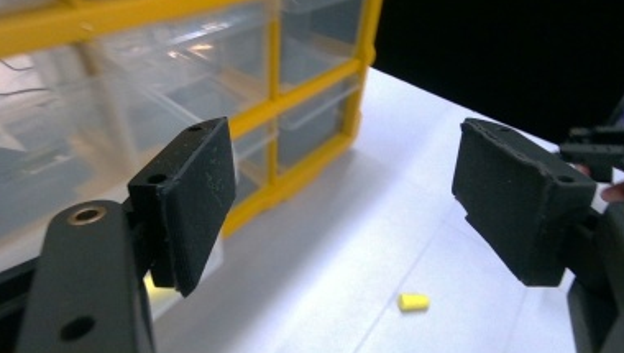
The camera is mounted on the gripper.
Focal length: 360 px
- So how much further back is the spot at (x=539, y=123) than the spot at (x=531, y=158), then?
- Approximately 934mm
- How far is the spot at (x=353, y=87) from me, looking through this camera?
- Approximately 366mm
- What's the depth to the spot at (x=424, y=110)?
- Approximately 533mm
